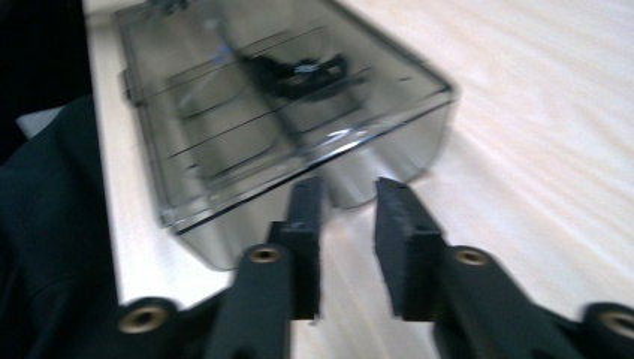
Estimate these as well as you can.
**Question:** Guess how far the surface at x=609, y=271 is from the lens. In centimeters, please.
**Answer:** 13 cm

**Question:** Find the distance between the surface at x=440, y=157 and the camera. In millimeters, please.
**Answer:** 171 mm

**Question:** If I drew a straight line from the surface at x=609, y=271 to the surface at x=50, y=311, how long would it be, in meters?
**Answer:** 0.31 m

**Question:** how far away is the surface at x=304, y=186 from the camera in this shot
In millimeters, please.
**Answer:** 94 mm

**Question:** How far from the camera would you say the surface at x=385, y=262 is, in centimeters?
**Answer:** 9 cm

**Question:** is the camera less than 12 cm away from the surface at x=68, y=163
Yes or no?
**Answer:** No

